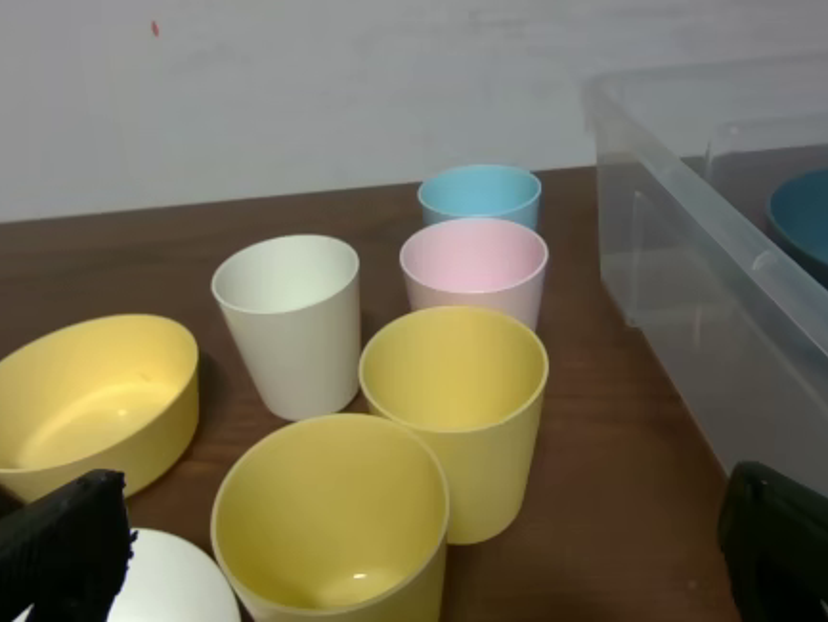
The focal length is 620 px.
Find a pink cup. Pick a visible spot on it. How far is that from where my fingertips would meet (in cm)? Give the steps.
Where the fingertips would meet: at (406, 499), depth ≈ 9.5 cm
Pink cup: at (473, 259), depth ≈ 35.6 cm
Forward = object depth − fingertip depth = 35.6 − 9.5 = 26.1 cm
Right of the fingertips ≈ 3.6 cm
Down from the fingertips ≈ -4.5 cm
Distance = √(forward² + right² + down²) = √(26.1² + 3.6² + (-4.5)²) = 26.7 cm
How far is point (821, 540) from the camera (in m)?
0.072
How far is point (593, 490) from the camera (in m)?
0.291
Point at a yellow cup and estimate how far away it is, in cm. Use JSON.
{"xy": [333, 498], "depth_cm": 24.2}
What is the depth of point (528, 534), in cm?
27.4
